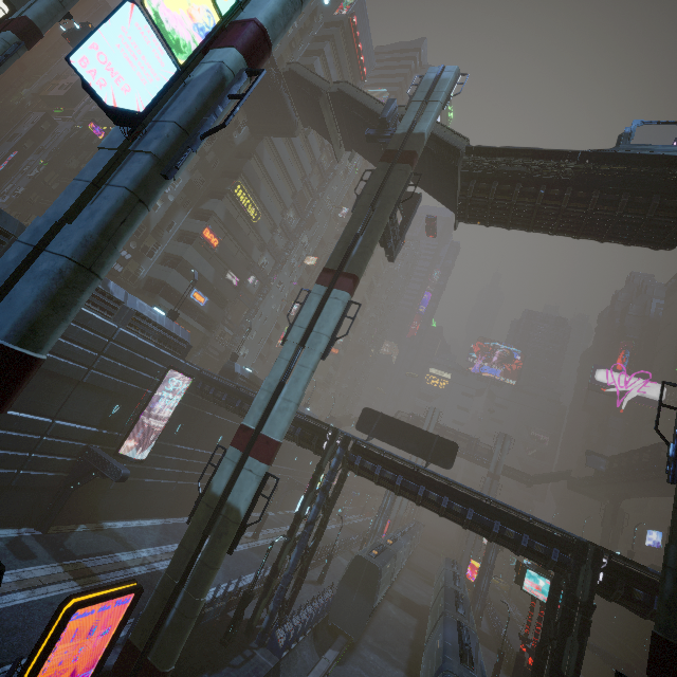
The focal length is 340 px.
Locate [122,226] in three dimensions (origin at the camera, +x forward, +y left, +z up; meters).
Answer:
(6.79, 4.34, 2.24)

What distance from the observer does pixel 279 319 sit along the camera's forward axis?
59062 mm

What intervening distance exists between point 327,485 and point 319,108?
28941 millimetres

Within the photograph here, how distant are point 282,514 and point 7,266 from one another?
47770 mm

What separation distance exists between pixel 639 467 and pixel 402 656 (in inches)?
1481

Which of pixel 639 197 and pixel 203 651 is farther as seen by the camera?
pixel 639 197

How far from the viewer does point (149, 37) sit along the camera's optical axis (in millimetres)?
6879

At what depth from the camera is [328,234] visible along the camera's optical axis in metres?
65.1

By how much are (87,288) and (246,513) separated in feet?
37.7

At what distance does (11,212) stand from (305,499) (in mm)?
41501

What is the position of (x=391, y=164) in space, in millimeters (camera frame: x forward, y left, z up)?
(20000, -3156, 10281)

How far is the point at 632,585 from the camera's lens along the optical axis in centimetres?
1569

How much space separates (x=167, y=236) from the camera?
34.9m

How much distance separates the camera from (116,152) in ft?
24.5

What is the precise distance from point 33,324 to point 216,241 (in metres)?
33.4

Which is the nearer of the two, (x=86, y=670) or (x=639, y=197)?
(x=86, y=670)

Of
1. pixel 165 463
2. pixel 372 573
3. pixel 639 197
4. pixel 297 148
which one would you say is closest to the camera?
pixel 639 197

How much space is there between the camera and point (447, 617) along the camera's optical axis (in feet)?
70.4

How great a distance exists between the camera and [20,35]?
50.2 ft

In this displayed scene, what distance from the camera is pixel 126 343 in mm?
20938

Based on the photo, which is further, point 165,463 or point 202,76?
point 165,463

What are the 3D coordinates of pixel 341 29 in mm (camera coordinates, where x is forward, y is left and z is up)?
(45219, -353, 41333)

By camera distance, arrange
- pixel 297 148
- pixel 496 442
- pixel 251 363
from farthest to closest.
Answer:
pixel 496 442
pixel 251 363
pixel 297 148
